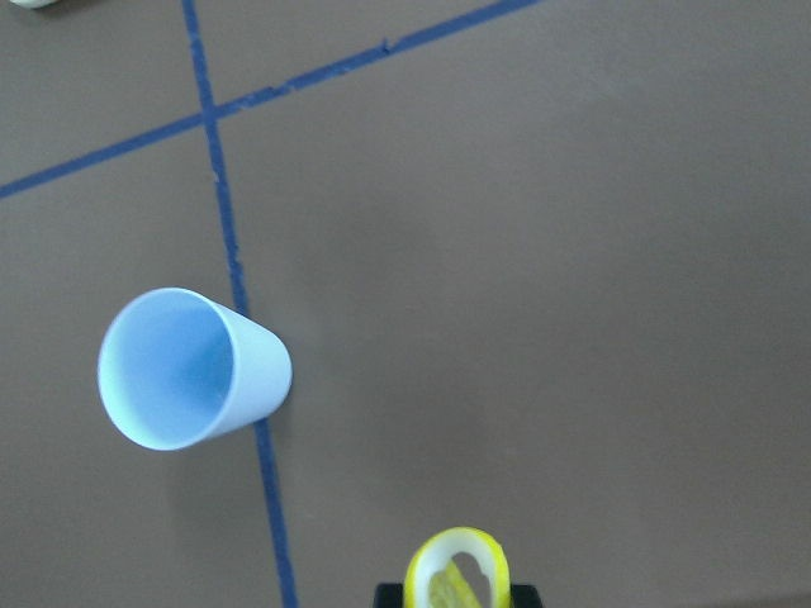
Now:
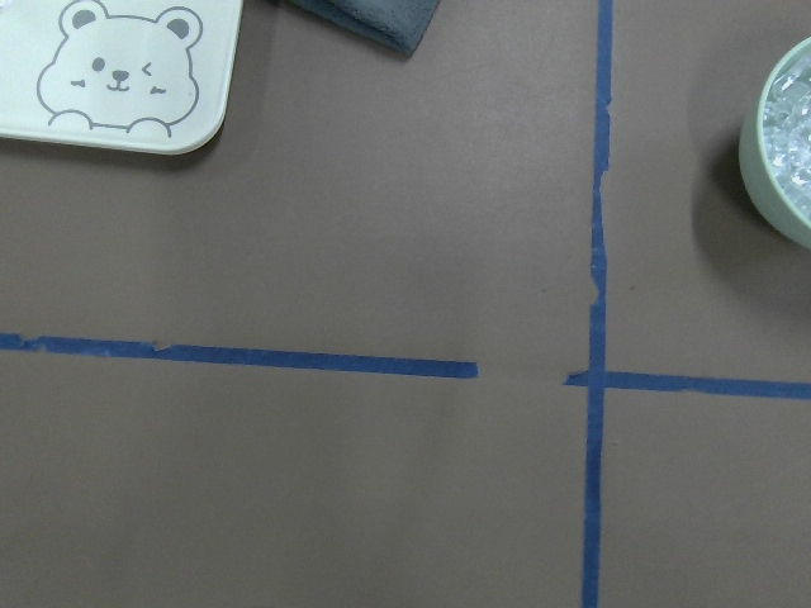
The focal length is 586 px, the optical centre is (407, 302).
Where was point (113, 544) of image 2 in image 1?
[413, 214]
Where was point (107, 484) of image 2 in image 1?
[389, 169]
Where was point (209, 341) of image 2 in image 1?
[435, 20]
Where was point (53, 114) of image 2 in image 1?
out of view
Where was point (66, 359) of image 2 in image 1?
[317, 86]
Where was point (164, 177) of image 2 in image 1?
out of view
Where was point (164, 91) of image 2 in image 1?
out of view
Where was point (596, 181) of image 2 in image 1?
out of view
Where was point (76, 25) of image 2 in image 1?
out of view
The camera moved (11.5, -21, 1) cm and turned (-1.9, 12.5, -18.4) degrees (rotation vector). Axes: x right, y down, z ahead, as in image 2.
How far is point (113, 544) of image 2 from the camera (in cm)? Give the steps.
Same point in image 1: (413, 214)
Lens distortion: small
Corrected for the turn = (413, 214) rotated by (1.9, -12.5, 18.4) degrees = (317, 179)
Parallax in y = 179 − 544 = -365 px
Pixels from centre = 179 − 302 = -123 px
Depth = (focal length × move down − pixels from centre × move ahead) ÷ parallax = (586 × (-21) − (-123) × 1) ÷ (-365) = (-12306 − (-123)) ÷ (-365) = -12183 ÷ (-365) = 33.4 cm
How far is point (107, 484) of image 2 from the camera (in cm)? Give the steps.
Same point in image 1: (389, 169)
Lens distortion: small
Corrected for the turn = (389, 169) rotated by (1.9, -12.5, 18.4) degrees = (308, 126)
Parallax in y = 126 − 484 = -358 px
Pixels from centre = 126 − 302 = -176 px
Depth = (focal length × move down − pixels from centre × move ahead) ÷ parallax = (586 × (-21) − (-176) × 1) ÷ (-358) = (-12306 − (-176)) ÷ (-358) = -12130 ÷ (-358) = 33.9 cm
